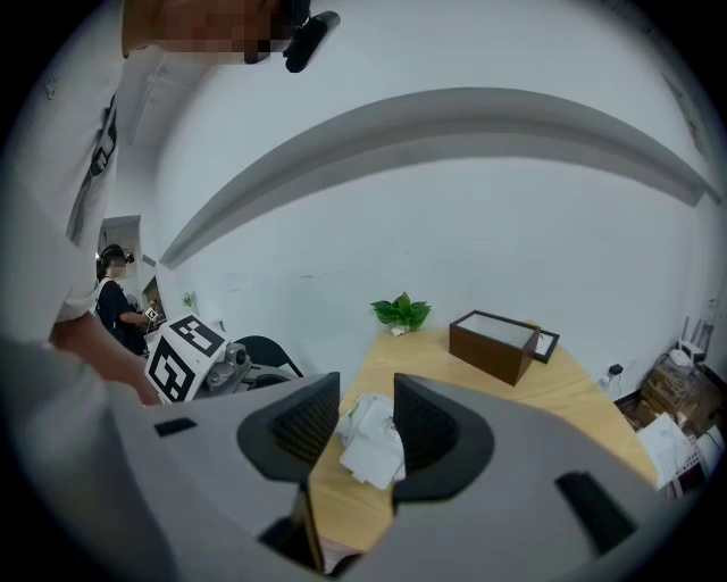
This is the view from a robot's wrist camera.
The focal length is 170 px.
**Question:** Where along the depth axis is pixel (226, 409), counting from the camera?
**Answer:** around 4.5cm

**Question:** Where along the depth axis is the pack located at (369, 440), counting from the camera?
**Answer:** around 22.8cm

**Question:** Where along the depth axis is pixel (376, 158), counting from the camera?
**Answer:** around 53.6cm

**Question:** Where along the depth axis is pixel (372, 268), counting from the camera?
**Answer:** around 65.0cm

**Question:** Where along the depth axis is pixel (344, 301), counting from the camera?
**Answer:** around 72.4cm

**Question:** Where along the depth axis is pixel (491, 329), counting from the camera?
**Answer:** around 41.7cm

